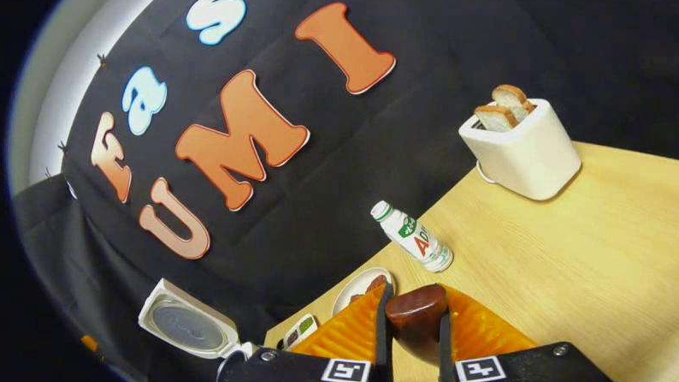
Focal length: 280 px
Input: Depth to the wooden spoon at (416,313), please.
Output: 0.104 meters
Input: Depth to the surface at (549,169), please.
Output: 0.314 meters
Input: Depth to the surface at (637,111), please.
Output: 0.418 meters
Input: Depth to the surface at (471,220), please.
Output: 0.503 meters
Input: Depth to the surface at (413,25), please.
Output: 0.669 meters
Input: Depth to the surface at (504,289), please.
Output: 0.312 meters
